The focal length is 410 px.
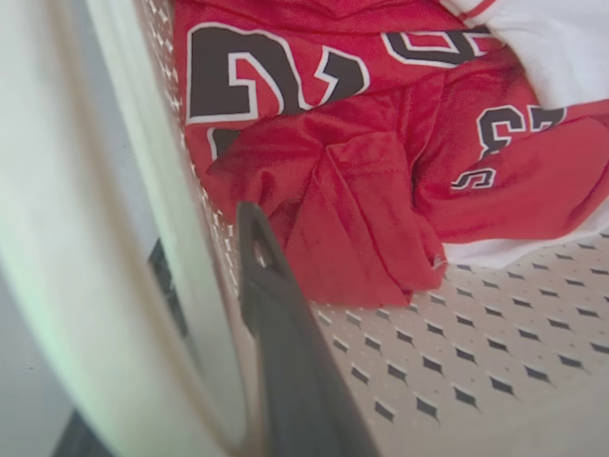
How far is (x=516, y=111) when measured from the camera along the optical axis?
21.7 centimetres

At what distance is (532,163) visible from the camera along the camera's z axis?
0.735 feet

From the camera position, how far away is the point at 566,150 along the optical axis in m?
0.22

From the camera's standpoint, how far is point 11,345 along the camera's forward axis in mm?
373

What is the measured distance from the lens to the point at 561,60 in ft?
0.70

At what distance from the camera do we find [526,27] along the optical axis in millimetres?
207

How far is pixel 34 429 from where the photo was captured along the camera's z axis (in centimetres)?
38.5

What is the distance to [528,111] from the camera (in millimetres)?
219

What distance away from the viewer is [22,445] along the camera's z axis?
388 mm

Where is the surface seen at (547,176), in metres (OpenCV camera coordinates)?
(0.120, -0.027, 0.225)

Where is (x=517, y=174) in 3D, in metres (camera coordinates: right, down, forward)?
(0.107, -0.028, 0.226)

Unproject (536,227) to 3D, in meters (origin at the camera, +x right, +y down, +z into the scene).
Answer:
(0.119, -0.001, 0.236)
